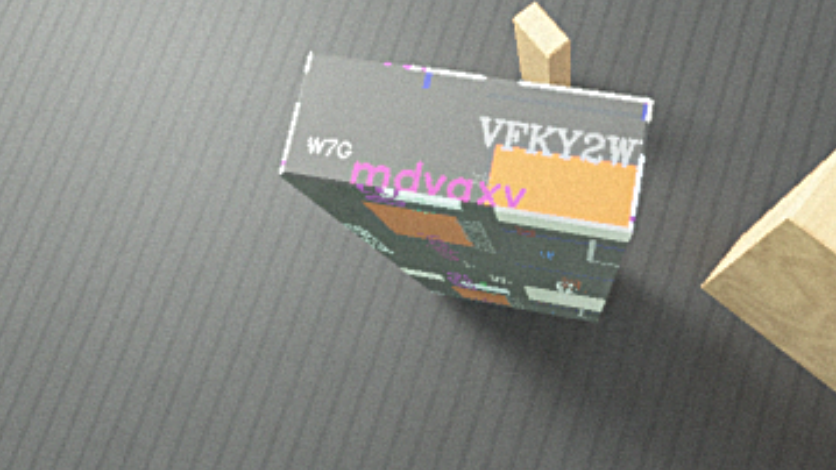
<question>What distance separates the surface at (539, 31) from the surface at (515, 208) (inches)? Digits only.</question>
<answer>6.1</answer>
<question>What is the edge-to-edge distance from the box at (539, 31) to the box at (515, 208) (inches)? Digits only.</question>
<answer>2.4</answer>
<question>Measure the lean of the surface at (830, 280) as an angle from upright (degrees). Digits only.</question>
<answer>0</answer>
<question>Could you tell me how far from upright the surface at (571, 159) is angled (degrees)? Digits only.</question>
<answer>90</answer>
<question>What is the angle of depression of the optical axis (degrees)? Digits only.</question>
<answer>74</answer>
